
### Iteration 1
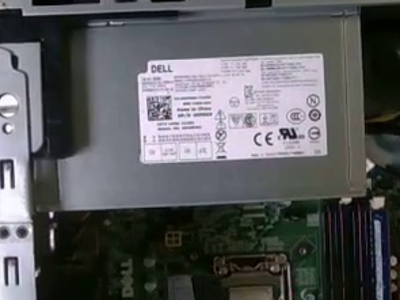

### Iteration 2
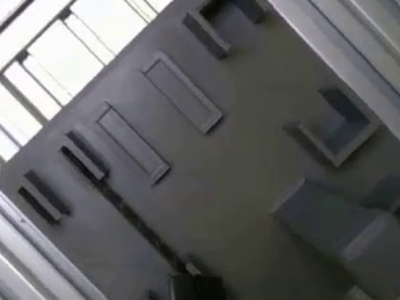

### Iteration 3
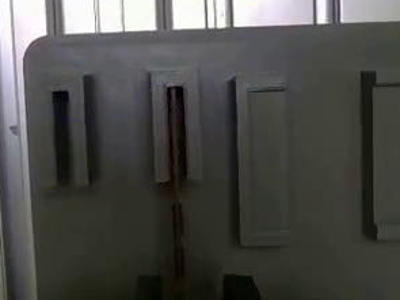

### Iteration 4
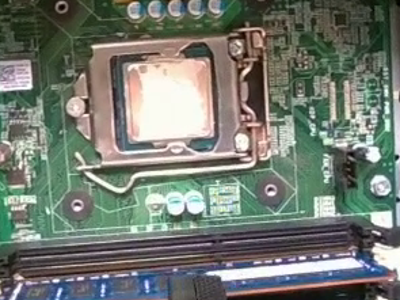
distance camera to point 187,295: 15.3 cm
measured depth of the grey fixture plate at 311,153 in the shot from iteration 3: 19.4 cm
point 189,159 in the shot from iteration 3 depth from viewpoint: 18.2 cm
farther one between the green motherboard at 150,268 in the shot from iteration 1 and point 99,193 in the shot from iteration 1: The green motherboard at 150,268 in the shot from iteration 1
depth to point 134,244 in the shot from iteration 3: 19.2 cm
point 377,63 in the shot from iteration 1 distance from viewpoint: 38.8 cm
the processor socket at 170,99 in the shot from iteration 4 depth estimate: 19.9 cm
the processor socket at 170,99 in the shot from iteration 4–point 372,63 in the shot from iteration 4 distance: 8.0 cm
